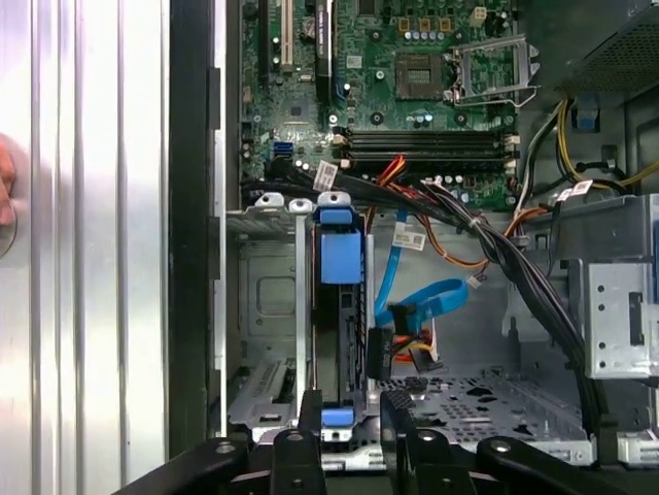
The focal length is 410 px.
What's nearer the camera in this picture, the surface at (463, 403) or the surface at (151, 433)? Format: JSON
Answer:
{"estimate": "surface at (463, 403)"}
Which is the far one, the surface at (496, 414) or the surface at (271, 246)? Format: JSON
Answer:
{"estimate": "surface at (271, 246)"}
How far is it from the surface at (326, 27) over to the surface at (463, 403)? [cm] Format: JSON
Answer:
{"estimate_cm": 29.2}
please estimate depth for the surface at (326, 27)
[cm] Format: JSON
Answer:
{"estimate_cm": 29.4}
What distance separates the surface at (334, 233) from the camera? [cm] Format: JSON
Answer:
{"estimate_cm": 21.9}
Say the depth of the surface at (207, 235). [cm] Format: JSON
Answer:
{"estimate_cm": 20.3}
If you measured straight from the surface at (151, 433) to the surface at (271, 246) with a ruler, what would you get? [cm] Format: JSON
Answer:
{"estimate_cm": 20.3}
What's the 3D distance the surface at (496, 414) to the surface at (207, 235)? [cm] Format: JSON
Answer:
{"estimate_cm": 22.2}
